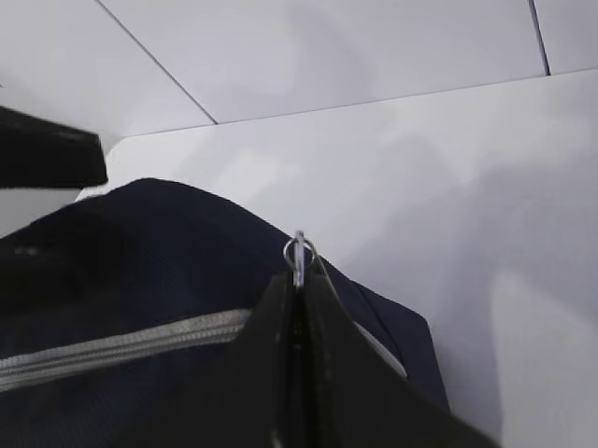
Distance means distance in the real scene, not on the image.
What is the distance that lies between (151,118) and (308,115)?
28.5cm

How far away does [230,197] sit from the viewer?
1.647 ft

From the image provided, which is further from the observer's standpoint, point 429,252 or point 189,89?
point 189,89

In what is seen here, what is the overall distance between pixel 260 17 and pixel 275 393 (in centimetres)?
39.4

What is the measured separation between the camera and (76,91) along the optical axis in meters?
0.690

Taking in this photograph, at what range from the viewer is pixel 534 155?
322mm

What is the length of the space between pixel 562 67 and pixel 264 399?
0.360 metres

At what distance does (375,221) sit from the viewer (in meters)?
0.370

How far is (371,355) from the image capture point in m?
0.080

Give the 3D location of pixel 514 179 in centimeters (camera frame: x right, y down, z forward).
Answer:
(14.8, -1.9, 32.1)

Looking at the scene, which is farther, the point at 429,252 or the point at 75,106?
the point at 75,106

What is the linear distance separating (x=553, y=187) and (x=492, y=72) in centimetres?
11.6

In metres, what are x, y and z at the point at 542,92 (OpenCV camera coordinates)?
(0.180, -0.085, 0.345)

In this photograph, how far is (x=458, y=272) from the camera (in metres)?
0.308

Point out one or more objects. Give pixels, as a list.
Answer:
- zipper ring (299,250)

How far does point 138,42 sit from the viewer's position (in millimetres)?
516

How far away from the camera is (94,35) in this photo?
1.766 ft

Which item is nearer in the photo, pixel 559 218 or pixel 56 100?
pixel 559 218
